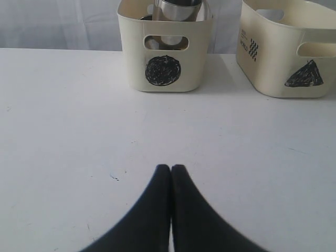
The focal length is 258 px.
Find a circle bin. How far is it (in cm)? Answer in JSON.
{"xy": [163, 58], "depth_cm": 46.4}
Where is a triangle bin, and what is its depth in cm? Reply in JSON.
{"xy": [284, 47], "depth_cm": 44.5}
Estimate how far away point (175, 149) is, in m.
0.379
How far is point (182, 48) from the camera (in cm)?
46.6
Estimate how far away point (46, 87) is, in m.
0.523
